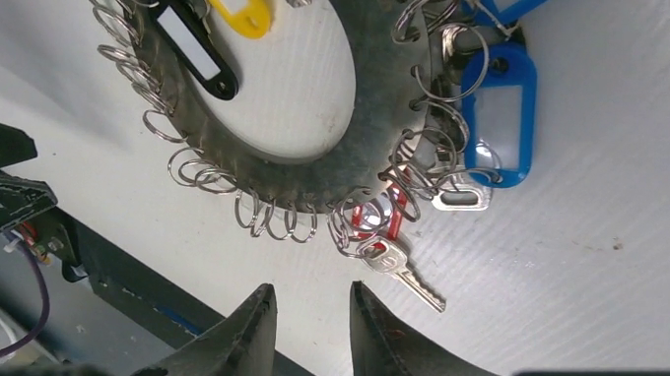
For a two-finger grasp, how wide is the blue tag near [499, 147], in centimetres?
About 2.2 cm, judging by the image.
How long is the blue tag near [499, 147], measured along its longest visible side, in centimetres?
Somewhere around 4.7 cm.
